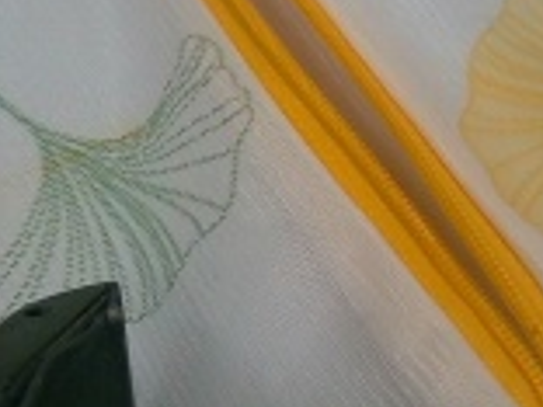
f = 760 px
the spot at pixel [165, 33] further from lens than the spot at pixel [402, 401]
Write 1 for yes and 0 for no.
1
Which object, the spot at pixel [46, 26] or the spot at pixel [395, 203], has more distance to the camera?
spot at pixel [46, 26]
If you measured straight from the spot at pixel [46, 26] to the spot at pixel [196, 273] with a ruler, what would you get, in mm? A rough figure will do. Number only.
55
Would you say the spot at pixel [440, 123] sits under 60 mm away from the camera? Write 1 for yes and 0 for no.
0
